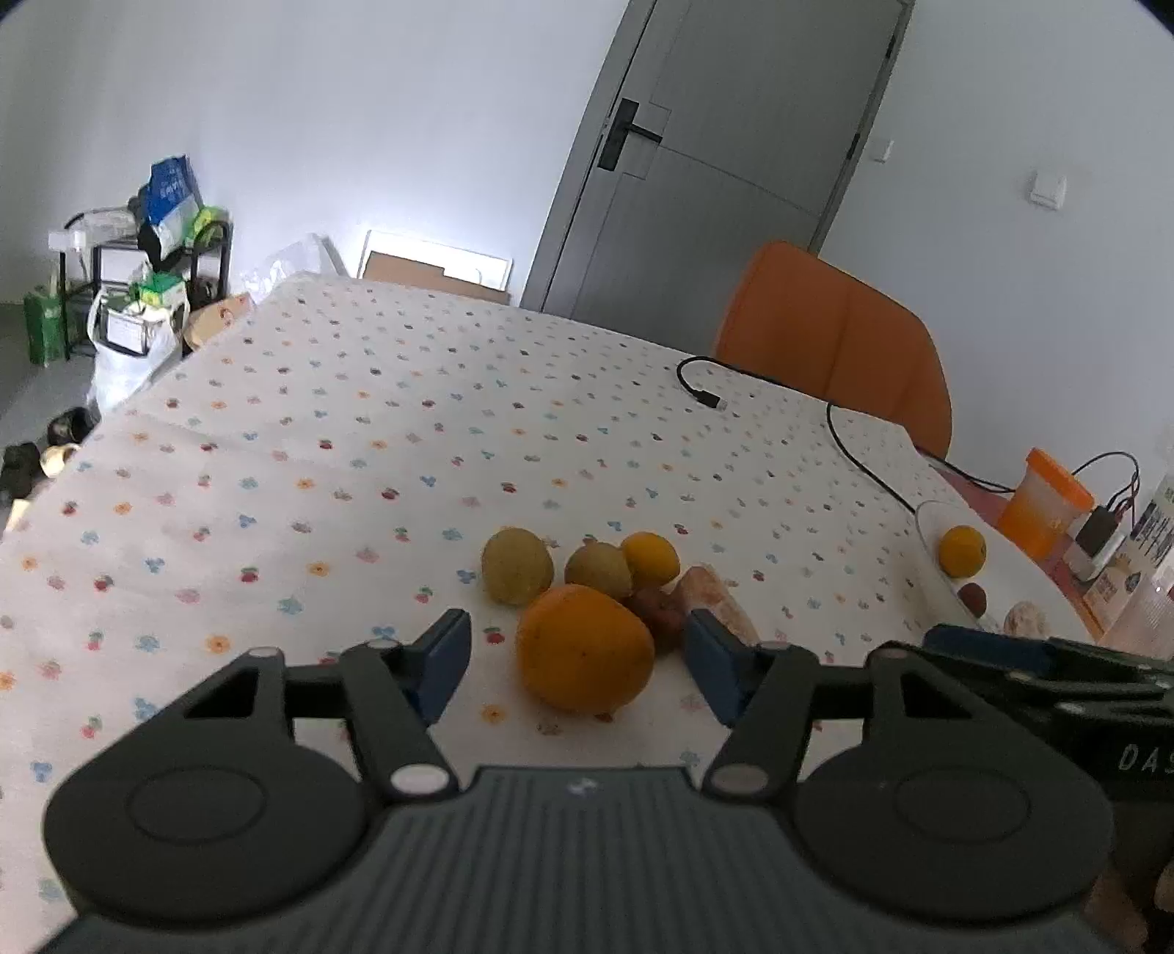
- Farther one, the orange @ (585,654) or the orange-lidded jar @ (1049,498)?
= orange-lidded jar
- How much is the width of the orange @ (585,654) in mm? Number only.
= 42
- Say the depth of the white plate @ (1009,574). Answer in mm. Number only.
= 333
